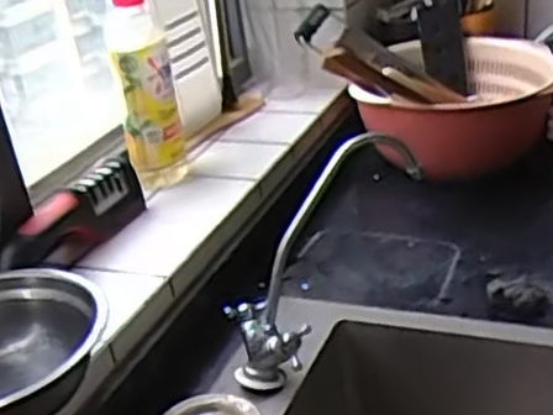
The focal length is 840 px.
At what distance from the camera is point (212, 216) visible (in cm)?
87.8

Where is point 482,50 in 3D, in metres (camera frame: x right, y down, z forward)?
(0.289, -0.222, 1.172)

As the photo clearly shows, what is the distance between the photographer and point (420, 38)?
119.9 cm

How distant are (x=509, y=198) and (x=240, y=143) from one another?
0.337 m

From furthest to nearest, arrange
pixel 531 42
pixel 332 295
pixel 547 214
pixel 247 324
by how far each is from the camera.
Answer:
pixel 531 42, pixel 547 214, pixel 332 295, pixel 247 324

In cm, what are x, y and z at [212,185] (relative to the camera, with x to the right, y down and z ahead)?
(-6.9, -2.3, 93.4)

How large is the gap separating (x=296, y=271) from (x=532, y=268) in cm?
24.8

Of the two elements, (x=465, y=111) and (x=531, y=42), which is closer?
(x=465, y=111)

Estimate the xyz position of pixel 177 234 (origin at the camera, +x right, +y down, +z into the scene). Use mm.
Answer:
(-98, 27, 851)

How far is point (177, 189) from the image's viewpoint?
3.096 ft

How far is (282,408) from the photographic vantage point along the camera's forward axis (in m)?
0.702

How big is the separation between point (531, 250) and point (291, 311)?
27.3 centimetres

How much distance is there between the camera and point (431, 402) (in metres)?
0.875

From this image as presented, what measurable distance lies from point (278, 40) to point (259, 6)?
2.17 inches

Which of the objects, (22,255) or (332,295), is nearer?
(22,255)

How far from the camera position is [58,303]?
26.70 inches

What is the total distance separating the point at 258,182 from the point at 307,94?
0.287m

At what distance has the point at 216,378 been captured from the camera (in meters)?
0.748

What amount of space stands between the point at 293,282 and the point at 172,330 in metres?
0.169

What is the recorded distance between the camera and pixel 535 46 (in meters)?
1.167

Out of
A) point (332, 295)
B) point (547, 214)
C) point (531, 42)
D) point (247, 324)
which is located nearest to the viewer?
point (247, 324)

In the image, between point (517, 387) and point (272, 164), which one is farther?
point (272, 164)

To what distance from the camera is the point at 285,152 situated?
101.2 centimetres
